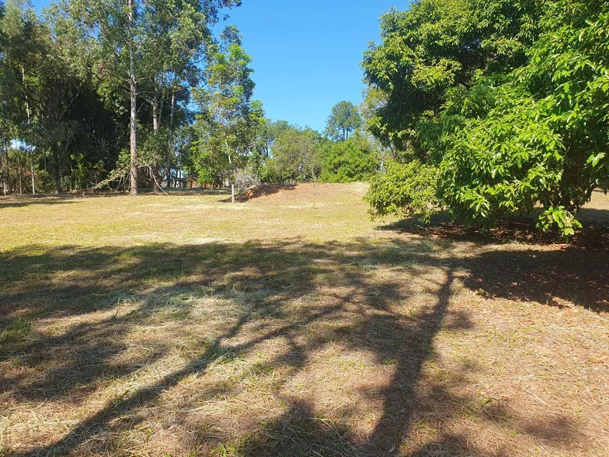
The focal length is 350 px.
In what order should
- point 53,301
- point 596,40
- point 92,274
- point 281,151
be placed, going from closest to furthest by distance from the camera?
point 596,40, point 53,301, point 92,274, point 281,151

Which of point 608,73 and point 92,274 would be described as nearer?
point 608,73

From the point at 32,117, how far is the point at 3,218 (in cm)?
1563

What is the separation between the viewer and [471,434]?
1915 mm

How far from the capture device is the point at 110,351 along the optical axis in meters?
2.76

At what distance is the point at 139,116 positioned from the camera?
1053 inches

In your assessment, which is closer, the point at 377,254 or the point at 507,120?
the point at 507,120

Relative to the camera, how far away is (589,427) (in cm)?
197

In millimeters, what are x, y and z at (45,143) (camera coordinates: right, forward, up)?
(-15360, 21000, 5016)

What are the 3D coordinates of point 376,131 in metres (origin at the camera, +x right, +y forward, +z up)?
(2.09, 10.33, 2.83)

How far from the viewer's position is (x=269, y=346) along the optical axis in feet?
9.41

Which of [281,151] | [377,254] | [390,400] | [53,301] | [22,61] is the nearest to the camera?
[390,400]

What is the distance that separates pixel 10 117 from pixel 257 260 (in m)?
22.5

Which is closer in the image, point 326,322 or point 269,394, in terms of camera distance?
point 269,394

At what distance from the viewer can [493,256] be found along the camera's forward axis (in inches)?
243

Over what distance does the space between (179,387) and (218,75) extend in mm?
15716

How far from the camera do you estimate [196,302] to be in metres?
3.84

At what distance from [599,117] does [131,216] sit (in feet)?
39.5

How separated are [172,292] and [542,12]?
7.73 meters

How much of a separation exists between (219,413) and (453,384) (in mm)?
1512

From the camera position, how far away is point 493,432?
192 centimetres

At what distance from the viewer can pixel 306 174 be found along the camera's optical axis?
4019 cm

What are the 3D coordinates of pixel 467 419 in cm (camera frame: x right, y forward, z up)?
(93, 202, -109)
